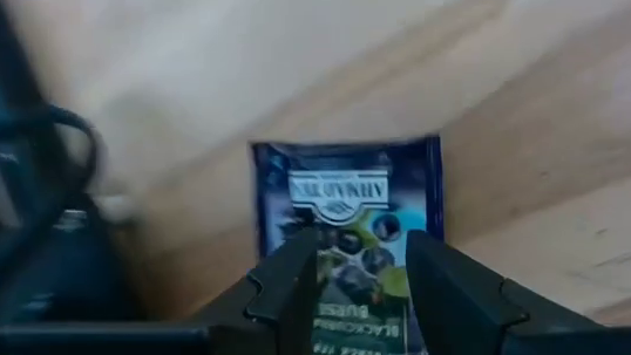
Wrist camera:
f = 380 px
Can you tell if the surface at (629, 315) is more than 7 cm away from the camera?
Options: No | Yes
Yes
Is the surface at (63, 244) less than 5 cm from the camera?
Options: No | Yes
No
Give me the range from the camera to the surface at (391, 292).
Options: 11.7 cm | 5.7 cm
11.7 cm
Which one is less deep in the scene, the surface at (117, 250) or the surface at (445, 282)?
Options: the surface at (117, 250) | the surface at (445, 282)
the surface at (445, 282)
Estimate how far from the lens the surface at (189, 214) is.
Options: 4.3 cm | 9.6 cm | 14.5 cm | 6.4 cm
14.5 cm
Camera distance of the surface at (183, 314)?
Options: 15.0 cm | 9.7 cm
15.0 cm
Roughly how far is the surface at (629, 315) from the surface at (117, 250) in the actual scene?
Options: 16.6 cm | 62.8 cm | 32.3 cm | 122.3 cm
16.6 cm
